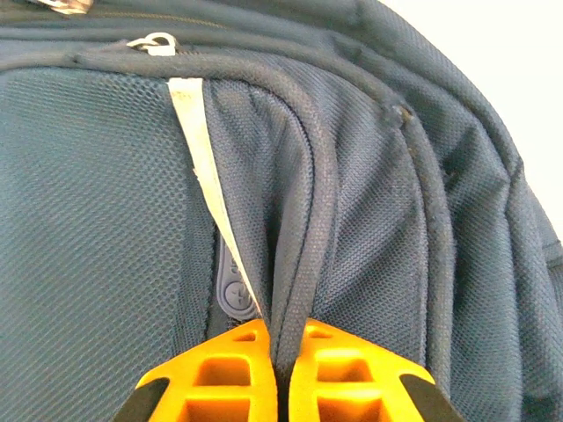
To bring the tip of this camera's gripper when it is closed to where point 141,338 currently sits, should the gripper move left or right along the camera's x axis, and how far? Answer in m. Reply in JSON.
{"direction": "left", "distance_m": 0.040}

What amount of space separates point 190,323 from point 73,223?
4.5cm

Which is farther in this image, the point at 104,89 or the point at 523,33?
the point at 523,33

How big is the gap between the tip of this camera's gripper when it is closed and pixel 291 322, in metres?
0.021

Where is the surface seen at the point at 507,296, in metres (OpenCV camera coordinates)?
(0.069, 0.026, 0.103)

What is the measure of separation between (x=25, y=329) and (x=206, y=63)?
0.092 m

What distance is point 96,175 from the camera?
99mm

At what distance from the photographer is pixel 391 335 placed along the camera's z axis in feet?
0.312

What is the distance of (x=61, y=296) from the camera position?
98 millimetres

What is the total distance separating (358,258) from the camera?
3.89 inches

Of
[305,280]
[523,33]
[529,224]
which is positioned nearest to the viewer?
[305,280]

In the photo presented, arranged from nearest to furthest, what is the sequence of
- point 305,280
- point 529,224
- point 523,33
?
point 305,280 < point 529,224 < point 523,33

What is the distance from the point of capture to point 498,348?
0.331 ft

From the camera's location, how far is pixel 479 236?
107mm

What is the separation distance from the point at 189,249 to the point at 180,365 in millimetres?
35

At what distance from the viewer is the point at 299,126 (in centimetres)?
8.6

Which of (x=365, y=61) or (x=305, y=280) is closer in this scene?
(x=305, y=280)

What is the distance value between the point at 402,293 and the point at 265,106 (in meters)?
0.063

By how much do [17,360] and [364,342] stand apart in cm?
9.9

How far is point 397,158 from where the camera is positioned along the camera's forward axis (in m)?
0.104

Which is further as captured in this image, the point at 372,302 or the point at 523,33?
the point at 523,33

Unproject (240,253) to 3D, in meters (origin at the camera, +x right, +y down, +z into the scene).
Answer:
(-0.010, 0.011, 0.089)

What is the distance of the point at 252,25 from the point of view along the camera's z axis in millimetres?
122

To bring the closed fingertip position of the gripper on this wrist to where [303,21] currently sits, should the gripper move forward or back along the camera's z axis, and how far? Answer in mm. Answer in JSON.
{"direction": "forward", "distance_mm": 29}

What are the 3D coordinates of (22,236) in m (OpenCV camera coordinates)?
(-0.076, 0.007, 0.102)

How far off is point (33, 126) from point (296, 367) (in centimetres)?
10.2

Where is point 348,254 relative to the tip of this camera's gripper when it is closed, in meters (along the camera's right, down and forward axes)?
(0.018, -0.022, 0.006)
